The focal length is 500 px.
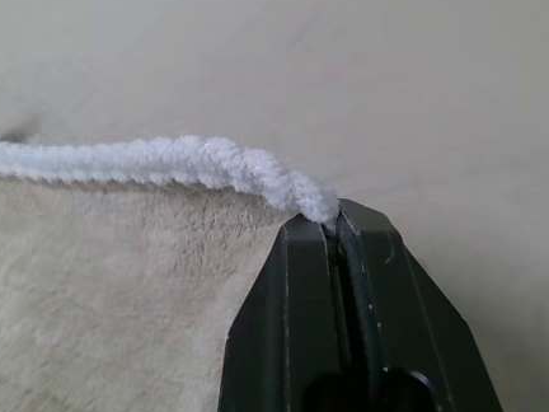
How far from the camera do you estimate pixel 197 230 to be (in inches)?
4.65

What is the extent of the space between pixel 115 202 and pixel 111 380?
0.046 metres

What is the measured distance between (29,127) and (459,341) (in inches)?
9.01

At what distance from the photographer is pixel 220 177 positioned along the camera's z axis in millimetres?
107

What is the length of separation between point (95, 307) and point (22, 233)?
0.041 meters

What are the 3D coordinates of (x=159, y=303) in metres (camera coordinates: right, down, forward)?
(-0.026, 0.022, 0.116)

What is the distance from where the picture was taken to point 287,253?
73 millimetres

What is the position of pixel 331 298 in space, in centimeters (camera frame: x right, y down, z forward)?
(0.7, 1.2, 6.6)

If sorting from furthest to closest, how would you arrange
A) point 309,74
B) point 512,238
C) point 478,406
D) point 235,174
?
point 309,74, point 512,238, point 235,174, point 478,406

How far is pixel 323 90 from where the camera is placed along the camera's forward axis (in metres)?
0.209

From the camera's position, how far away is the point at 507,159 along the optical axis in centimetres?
16.6

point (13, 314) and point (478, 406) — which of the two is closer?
point (478, 406)

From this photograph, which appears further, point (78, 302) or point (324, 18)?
point (324, 18)

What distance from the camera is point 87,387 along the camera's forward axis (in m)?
0.113

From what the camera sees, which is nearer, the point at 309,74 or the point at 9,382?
the point at 9,382

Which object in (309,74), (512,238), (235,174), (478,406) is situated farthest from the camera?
(309,74)

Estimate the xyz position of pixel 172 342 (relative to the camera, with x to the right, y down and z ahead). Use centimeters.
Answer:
(-2.2, 3.0, 11.1)

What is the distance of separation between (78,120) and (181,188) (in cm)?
13.3

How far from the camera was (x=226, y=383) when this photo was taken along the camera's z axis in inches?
2.40

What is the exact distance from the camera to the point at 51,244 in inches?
5.39

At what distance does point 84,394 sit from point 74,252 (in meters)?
0.037

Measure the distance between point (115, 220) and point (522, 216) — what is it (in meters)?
0.118

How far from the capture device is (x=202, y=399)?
4.11 inches
